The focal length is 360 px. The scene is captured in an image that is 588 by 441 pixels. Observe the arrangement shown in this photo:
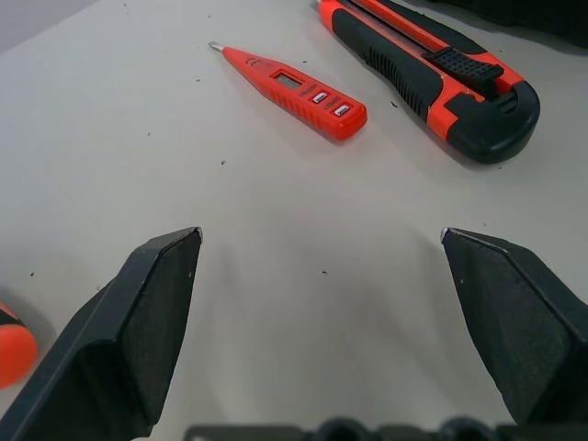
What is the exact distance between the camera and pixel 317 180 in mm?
141

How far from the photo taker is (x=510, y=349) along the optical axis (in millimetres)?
72

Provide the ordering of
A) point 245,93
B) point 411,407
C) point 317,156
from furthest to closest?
point 245,93, point 317,156, point 411,407

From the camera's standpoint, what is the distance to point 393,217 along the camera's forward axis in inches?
4.92

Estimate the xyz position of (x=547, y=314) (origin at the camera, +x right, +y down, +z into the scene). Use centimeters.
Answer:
(4.4, 1.6, 6.3)

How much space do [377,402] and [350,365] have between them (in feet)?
0.038

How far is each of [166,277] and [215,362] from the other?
0.042m

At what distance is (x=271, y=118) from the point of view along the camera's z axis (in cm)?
16.4

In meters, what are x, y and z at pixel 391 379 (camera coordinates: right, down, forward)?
(0.027, 0.043, 0.098)

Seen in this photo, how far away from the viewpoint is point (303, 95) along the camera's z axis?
15.8 centimetres

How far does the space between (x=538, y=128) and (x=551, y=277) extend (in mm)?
90

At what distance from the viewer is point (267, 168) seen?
0.148 meters

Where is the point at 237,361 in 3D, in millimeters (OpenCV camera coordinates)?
(-16, 41, 106)

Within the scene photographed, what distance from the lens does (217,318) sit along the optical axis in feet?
0.371

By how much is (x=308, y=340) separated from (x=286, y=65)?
129 millimetres

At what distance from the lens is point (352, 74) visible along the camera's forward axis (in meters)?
0.168

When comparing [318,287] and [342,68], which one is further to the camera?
[342,68]

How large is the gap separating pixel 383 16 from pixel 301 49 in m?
0.043

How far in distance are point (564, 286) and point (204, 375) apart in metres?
0.091

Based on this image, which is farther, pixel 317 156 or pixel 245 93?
pixel 245 93

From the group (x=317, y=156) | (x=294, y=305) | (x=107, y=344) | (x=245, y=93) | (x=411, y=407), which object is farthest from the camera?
(x=245, y=93)

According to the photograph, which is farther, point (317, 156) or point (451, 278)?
point (317, 156)

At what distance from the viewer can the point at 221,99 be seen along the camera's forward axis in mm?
179
